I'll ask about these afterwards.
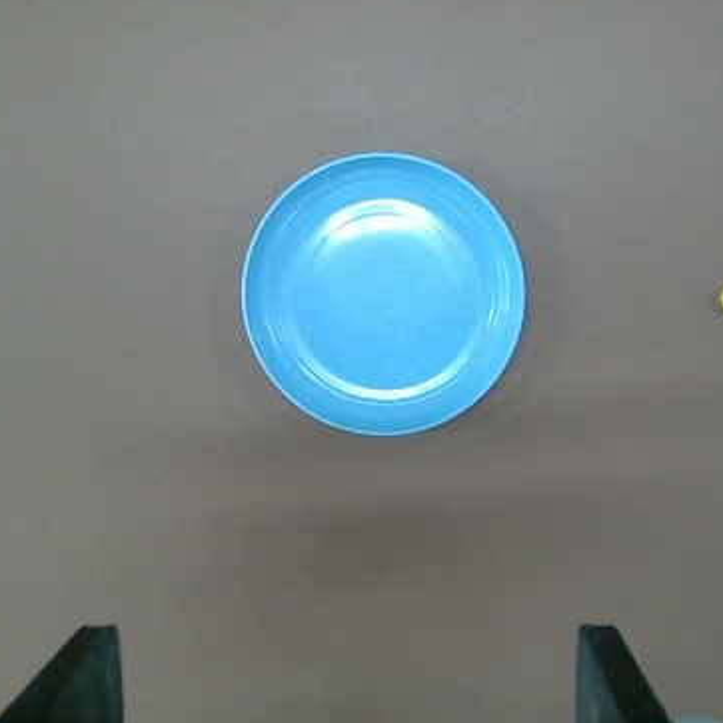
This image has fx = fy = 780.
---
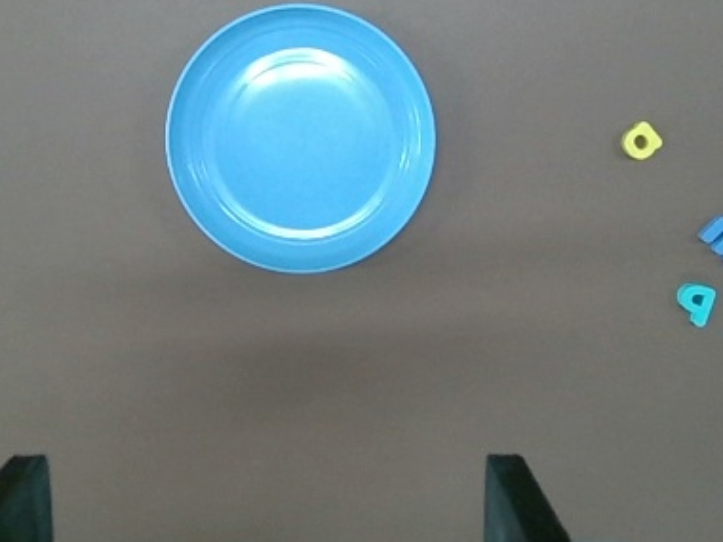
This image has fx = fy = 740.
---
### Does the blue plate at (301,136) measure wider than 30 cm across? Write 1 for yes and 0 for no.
0

